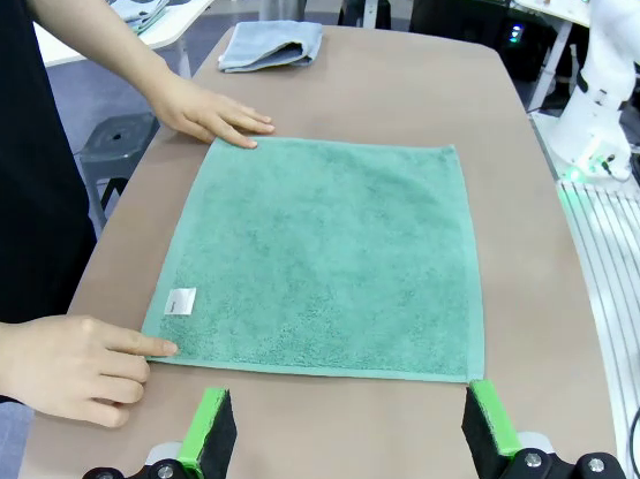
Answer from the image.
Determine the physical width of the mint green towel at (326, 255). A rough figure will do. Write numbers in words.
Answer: Fourteen inches
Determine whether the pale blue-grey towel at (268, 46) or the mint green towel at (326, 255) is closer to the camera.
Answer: The mint green towel
